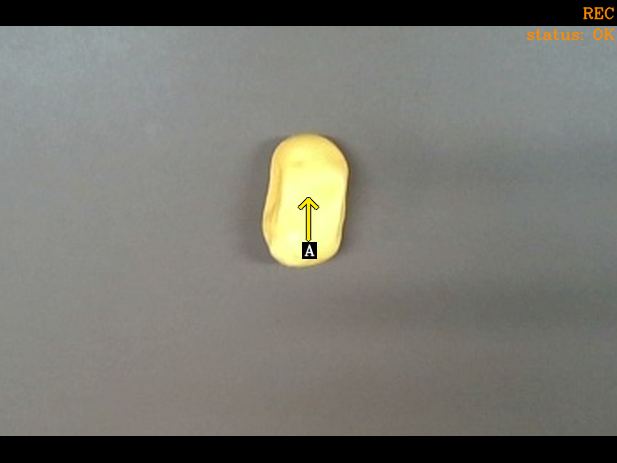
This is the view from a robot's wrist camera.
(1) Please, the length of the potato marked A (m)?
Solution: 0.094
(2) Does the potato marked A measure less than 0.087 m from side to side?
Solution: Yes.
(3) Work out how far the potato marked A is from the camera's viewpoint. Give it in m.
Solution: 0.455
